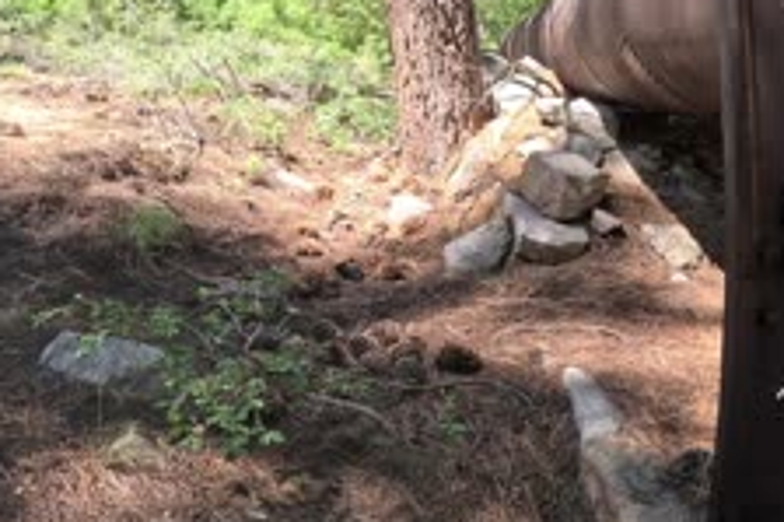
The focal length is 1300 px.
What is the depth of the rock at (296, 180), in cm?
737.1
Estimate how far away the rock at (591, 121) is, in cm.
599.0
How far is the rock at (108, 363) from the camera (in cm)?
383.5
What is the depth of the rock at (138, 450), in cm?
333.4
